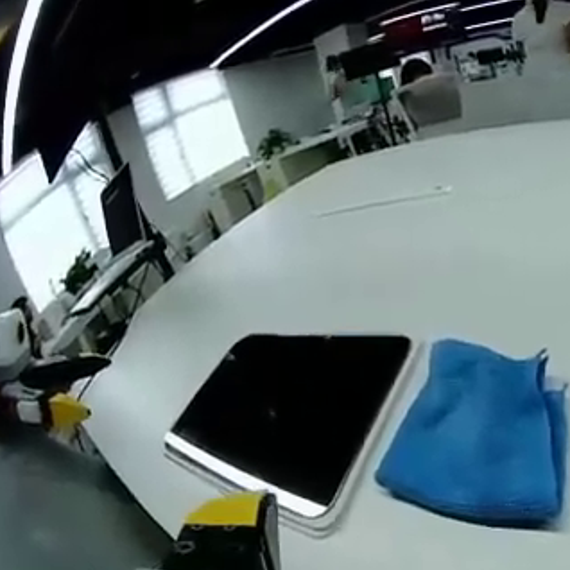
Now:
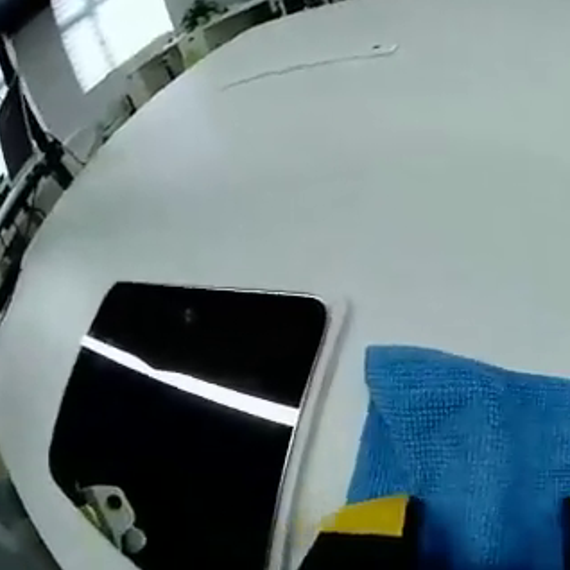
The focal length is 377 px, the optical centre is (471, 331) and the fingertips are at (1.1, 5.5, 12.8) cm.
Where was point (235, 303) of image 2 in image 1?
[343, 342]
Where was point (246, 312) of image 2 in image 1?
[353, 345]
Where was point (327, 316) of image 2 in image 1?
[410, 344]
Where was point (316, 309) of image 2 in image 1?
[403, 341]
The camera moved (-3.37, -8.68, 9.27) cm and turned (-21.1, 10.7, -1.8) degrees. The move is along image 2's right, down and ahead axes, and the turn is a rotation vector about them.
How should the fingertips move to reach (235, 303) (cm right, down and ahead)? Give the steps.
Same point in image 1: (343, 342)
Lens distortion: large, but it mostly cancels out here
Without the rotation = (343, 342) rotated by (21.1, -10.7, 1.8) degrees = (248, 186)
Parallax in y = 186 - 303 = -117 px
Pixels from centre = 186 - 331 = -145 px
Depth = (focal length × move down - pixels from centre × move ahead) / parallax = (377 × (-8.68) - (-145) × 9.27) / (-117) = (-3272.36 - (-1344.15)) / (-117) = -1928.21 / (-117) = 16.5 cm
Right of the camera ≈ -12.1 cm
Down from the camera ≈ -1.4 cm
Offset = (right, down, depth) - fingertips = (-12.1, -1.4, 16.5) - (1.1, 5.5, 12.8) = (-13.2, -6.9, 3.7) cm
Would the fingertips close on that exact spot? no
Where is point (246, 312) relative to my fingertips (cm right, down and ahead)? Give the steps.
Same point in image 1: (353, 345)
Lens distortion: large, but it mostly cancels out here
Without the rotation = (353, 345) rotated by (21.1, -10.7, 1.8) degrees = (261, 190)
Parallax in y = 190 - 312 = -122 px
Pixels from centre = 190 - 331 = -141 px
Depth = (focal length × move down - pixels from centre × move ahead) / parallax = (377 × (-8.68) - (-141) × 9.27) / (-122) = (-3272.36 - (-1307.07)) / (-122) = -1965.29 / (-122) = 16.1 cm
Right of the camera ≈ -11.1 cm
Down from the camera ≈ -0.9 cm
Offset = (right, down, depth) - fingertips = (-11.1, -0.9, 16.1) - (1.1, 5.5, 12.8) = (-12.2, -6.4, 3.3) cm
Would the fingertips close on that exact spot? no
